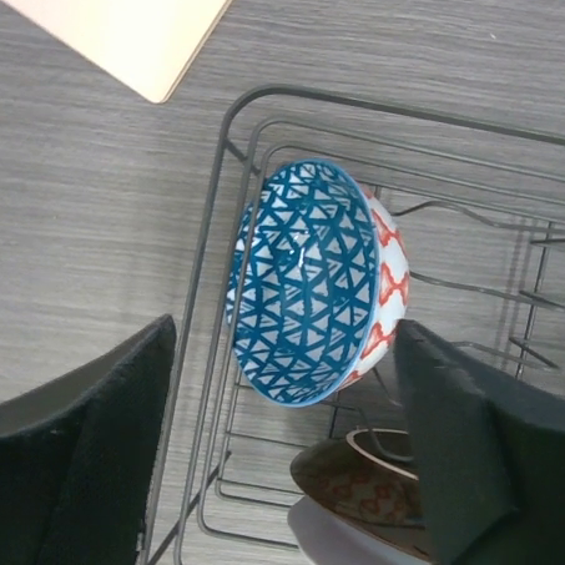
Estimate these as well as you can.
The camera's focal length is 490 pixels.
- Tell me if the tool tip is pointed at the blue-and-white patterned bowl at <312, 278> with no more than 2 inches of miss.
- No
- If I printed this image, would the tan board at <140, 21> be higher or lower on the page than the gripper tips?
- Higher
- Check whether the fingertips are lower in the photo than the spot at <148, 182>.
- Yes
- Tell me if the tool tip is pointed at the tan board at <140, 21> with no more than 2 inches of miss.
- No
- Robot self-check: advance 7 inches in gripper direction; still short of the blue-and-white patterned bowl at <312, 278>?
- No
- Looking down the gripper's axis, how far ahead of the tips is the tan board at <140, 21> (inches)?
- 8.9 inches
